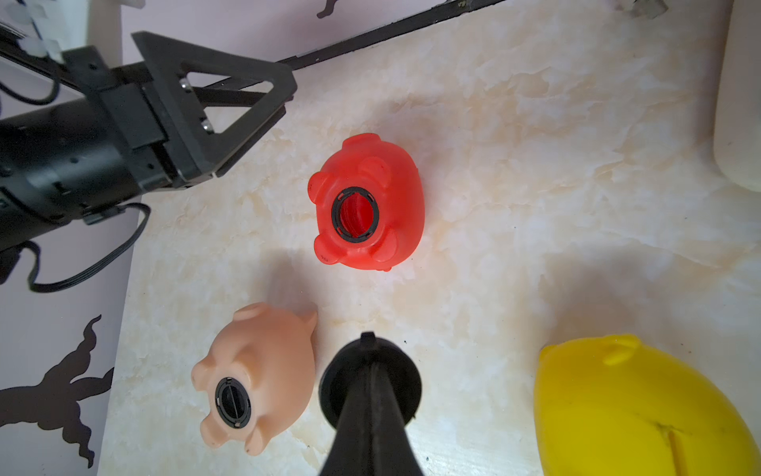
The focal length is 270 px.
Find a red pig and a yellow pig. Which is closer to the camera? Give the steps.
Red pig: at (370, 206), depth ≈ 22.6 cm
Yellow pig: at (638, 412), depth ≈ 13.7 cm
Comparison: 13.7 < 22.6
Answer: yellow pig
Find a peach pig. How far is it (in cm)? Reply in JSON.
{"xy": [263, 370], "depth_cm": 23.8}
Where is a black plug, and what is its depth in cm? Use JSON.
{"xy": [342, 382], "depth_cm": 9.0}
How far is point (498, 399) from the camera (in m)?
0.243
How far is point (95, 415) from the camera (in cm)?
50.0
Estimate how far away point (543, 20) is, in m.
0.277
